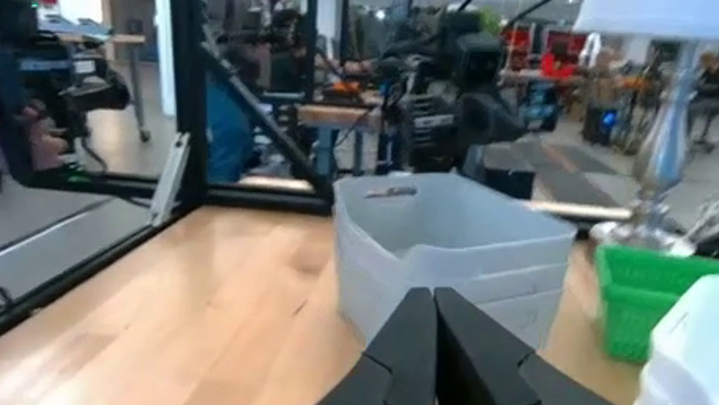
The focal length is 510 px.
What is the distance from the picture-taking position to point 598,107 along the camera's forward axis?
5084 millimetres

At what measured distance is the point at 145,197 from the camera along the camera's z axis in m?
0.822

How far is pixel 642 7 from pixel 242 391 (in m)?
0.524

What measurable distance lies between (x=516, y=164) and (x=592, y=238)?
73.39 inches

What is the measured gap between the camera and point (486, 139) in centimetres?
56.7

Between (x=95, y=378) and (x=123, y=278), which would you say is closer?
(x=95, y=378)

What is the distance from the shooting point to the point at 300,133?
6.894ft

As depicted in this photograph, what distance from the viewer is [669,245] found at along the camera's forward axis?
0.610m

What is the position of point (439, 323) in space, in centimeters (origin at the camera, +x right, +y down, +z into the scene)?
(1.4, 2.1, 8.4)

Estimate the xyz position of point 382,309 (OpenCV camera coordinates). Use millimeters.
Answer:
(19, 85, 395)

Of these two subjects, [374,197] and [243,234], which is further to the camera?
[243,234]

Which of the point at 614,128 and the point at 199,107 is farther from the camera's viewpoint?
the point at 614,128

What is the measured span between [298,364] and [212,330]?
101 millimetres

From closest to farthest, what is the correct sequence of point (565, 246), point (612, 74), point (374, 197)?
point (565, 246) → point (374, 197) → point (612, 74)

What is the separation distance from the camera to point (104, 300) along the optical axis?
0.511 m

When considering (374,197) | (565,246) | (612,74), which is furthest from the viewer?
(612,74)

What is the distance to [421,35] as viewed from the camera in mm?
663

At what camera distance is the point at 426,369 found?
0.067 m

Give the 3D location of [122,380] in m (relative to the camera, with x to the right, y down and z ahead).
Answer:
(-0.179, 0.135, 0.388)

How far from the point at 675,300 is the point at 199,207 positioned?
657 mm

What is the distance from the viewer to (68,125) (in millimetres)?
833

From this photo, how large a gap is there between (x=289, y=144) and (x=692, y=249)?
22.46 inches

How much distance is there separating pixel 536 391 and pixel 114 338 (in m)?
0.461
